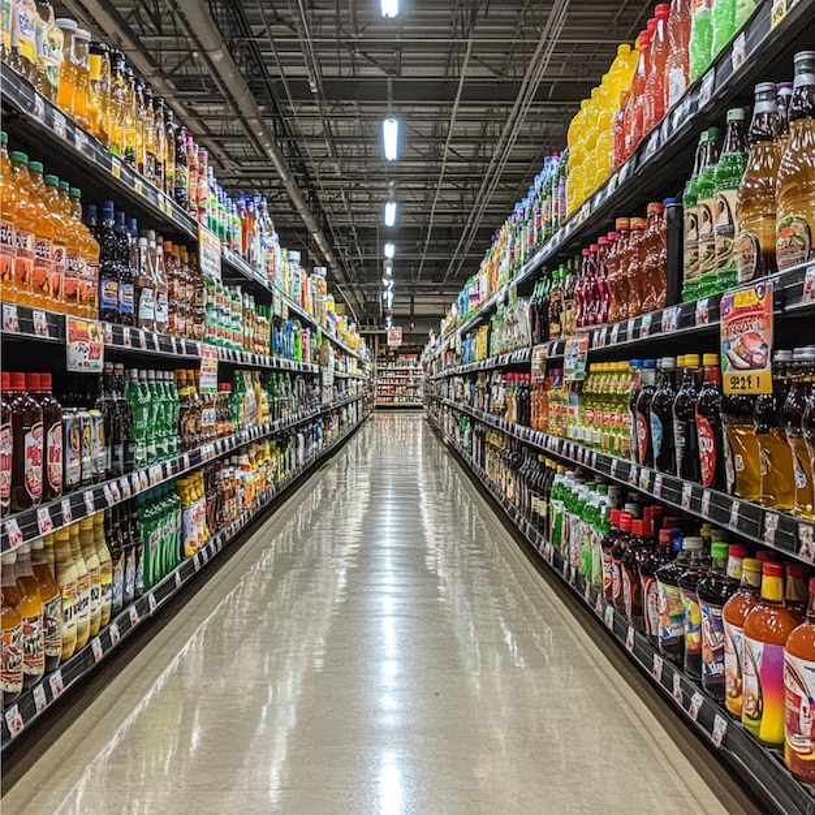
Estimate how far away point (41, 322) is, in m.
1.876
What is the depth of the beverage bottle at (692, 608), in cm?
201.4
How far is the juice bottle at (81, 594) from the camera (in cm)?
224.6
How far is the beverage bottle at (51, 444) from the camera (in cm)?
206.1
